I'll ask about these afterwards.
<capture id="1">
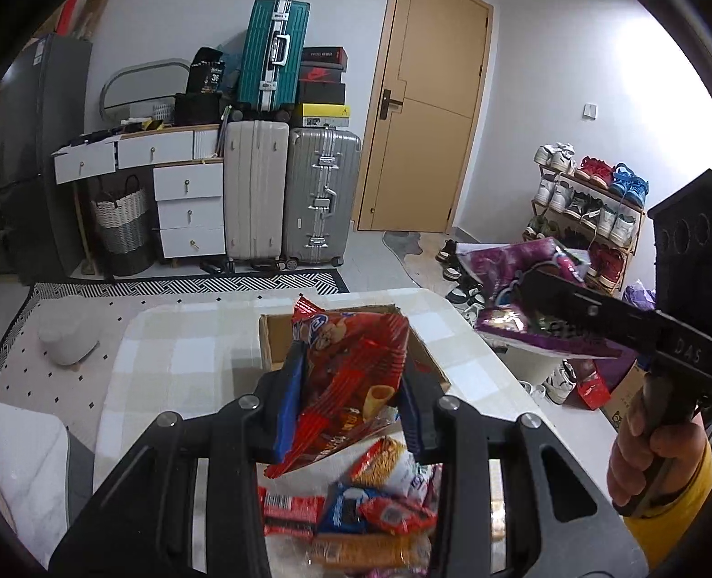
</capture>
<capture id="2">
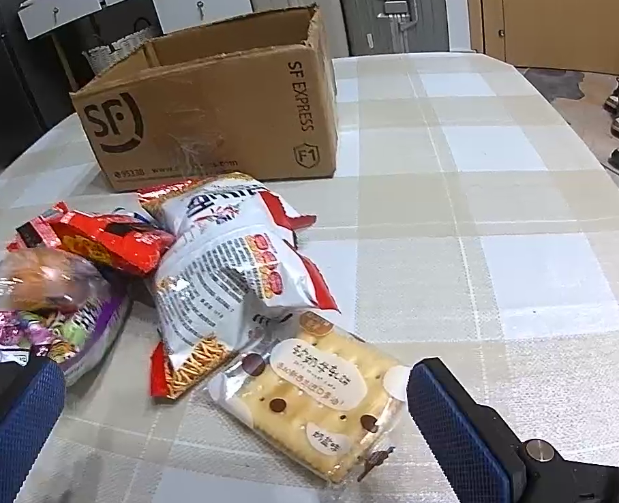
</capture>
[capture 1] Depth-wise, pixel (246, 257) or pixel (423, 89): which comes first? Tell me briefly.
The nearer one is pixel (246, 257).
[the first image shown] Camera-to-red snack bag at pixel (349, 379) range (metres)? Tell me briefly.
Looks like 0.10 m.
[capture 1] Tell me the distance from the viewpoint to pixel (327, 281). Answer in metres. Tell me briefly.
That's 1.68 m.
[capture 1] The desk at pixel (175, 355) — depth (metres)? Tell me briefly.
It's roughly 0.52 m from the lens.
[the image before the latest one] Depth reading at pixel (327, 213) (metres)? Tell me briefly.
Close to 1.61 m.
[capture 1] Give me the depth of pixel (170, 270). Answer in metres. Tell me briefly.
Roughly 1.50 m.
